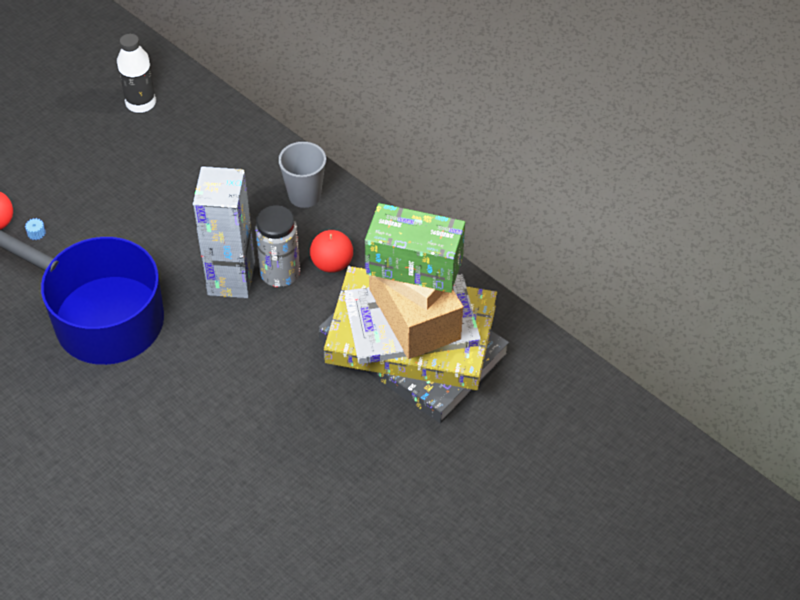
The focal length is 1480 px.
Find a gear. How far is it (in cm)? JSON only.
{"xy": [35, 229], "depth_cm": 232.9}
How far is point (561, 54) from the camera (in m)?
3.537
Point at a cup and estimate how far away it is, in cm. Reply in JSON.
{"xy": [303, 172], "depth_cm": 239.4}
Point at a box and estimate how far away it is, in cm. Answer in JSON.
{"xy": [414, 247], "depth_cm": 198.9}
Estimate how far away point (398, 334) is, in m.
2.110
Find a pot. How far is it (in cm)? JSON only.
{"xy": [99, 297], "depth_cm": 226.9}
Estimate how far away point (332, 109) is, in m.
3.423
